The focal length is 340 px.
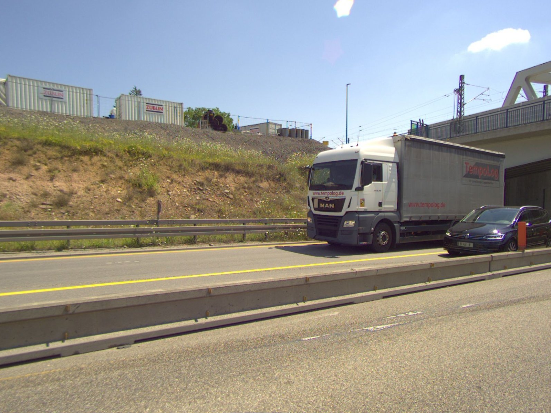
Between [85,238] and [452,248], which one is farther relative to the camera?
[452,248]

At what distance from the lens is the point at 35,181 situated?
14194 millimetres

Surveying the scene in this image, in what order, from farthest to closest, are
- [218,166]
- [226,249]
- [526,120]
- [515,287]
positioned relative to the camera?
[526,120] > [218,166] > [226,249] > [515,287]

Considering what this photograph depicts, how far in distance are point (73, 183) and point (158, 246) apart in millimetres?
7306

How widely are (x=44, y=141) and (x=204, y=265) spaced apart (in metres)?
13.3

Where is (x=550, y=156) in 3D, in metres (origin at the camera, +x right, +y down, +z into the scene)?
(19.10, -3.33, 24.79)

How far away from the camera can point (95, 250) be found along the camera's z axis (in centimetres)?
941

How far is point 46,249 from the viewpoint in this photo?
9147 mm

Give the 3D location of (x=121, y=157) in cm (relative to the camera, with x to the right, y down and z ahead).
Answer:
(-803, -246, 1729)

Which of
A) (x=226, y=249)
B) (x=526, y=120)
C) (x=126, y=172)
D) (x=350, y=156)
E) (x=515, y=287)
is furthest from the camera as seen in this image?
(x=526, y=120)

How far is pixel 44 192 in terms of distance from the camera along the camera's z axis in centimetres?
1392

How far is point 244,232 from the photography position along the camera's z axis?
520 inches

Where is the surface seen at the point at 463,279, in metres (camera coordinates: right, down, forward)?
(3.83, 1.45, 7.16)

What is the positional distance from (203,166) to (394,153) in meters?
11.1

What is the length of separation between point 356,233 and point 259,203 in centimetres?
767

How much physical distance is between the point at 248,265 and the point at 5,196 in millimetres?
10404

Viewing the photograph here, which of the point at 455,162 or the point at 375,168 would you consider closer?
the point at 375,168

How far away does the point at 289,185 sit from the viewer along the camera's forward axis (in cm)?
2161

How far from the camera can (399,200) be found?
12031 mm

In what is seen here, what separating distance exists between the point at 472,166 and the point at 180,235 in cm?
1228

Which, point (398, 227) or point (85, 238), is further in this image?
point (398, 227)

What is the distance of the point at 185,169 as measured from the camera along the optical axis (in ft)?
60.6

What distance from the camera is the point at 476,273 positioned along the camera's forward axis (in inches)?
293
